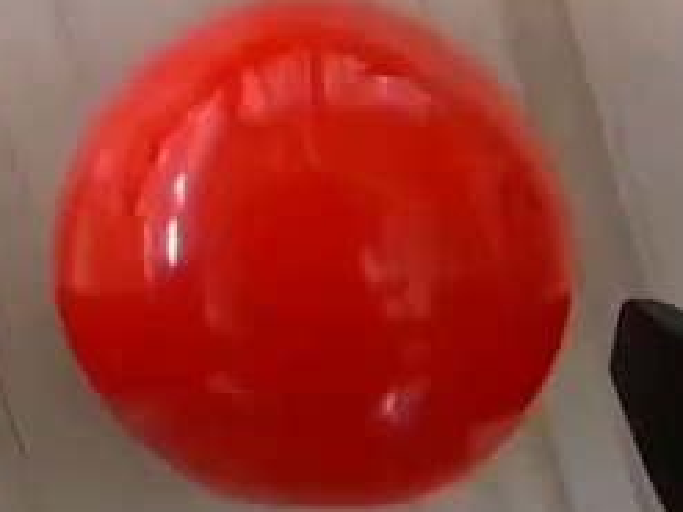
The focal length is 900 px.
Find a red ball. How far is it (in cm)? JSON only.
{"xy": [316, 267], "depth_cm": 8.4}
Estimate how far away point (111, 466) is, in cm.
11.9
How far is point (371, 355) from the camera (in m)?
0.085
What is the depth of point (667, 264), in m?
0.127
